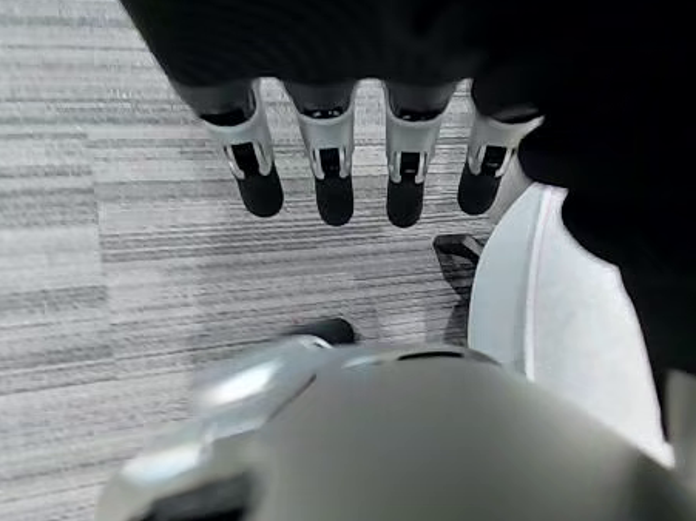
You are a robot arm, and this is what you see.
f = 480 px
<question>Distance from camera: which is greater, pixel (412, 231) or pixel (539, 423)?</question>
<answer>pixel (412, 231)</answer>
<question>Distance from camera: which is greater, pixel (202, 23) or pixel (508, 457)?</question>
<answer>pixel (508, 457)</answer>
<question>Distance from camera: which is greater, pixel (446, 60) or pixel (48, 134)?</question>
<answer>pixel (48, 134)</answer>
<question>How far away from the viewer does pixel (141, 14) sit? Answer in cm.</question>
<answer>7.6</answer>
